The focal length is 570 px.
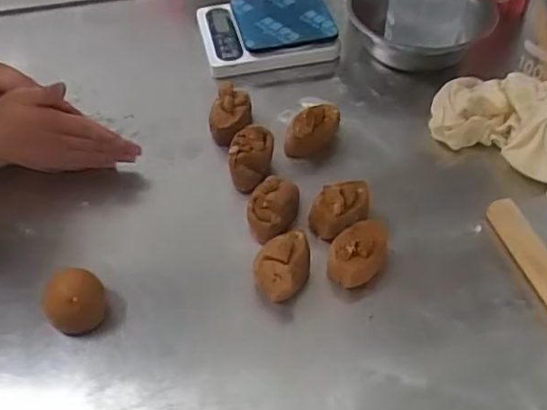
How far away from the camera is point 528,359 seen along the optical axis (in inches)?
19.22

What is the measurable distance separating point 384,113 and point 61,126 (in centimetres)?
39.2

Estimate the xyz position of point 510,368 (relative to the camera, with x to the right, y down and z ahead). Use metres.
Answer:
(0.200, 0.138, 0.483)

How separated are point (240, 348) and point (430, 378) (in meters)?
0.166

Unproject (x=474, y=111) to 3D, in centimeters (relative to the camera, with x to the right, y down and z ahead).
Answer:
(22.4, -10.4, 64.1)

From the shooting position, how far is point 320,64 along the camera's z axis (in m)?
0.759

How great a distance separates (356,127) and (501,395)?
351 mm

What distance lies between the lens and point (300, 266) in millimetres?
533

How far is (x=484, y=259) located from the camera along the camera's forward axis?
55.7 centimetres

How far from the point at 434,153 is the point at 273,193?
0.224 meters

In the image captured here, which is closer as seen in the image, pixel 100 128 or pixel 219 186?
pixel 100 128

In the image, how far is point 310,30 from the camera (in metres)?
0.744

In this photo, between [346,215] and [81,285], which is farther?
[346,215]

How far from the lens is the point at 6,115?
585 mm

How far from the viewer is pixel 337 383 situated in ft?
1.585

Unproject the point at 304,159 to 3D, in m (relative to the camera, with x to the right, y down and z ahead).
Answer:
(0.036, -0.052, 0.663)

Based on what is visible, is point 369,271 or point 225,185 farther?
point 225,185

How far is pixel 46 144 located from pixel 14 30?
345 mm

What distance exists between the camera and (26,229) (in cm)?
59.4

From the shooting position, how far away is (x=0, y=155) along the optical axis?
0.610 meters

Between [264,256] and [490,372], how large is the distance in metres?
0.216

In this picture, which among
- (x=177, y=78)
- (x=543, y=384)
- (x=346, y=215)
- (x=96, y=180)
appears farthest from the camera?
(x=177, y=78)

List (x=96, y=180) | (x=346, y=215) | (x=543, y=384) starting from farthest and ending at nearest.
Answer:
(x=96, y=180) → (x=346, y=215) → (x=543, y=384)
